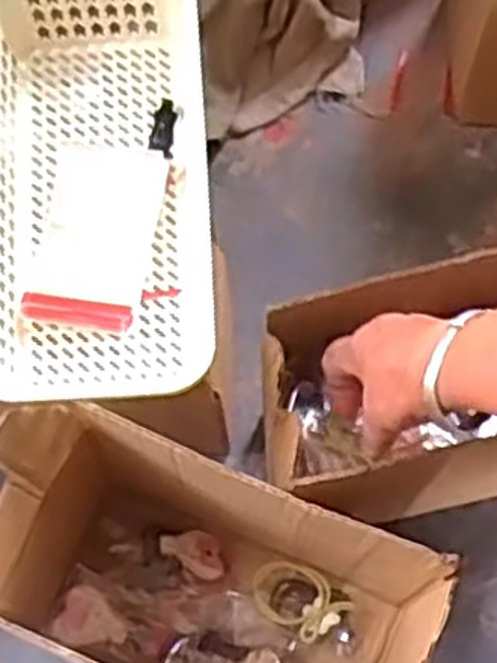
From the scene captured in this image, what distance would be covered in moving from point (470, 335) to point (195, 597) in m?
0.311

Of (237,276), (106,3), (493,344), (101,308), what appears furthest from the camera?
(237,276)

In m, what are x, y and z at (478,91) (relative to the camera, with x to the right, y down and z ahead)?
(0.185, -0.191, 0.820)

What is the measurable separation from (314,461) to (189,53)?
0.263 meters

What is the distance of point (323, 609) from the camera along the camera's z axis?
2.211ft

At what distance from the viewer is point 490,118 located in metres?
0.848

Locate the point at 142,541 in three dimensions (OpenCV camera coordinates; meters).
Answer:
(-0.076, 0.149, 0.690)

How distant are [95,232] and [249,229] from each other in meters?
0.239

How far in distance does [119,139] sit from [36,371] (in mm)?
158

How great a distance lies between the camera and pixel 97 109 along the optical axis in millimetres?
646

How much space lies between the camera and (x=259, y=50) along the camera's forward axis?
84.4 cm

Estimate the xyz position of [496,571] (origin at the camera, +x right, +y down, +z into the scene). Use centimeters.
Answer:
(18.4, 17.8, 70.9)

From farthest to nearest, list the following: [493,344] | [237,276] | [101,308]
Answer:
1. [237,276]
2. [101,308]
3. [493,344]

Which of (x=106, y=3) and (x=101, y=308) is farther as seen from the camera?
(x=106, y=3)

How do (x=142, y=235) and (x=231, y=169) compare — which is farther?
(x=231, y=169)

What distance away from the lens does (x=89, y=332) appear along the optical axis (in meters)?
0.583

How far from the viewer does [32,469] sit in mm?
550

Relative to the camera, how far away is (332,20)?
2.789 ft

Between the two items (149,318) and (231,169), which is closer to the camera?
(149,318)

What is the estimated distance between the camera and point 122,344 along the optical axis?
0.581 meters

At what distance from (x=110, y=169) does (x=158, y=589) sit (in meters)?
0.288

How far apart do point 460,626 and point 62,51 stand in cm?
47.9

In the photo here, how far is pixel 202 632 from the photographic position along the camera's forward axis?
676mm
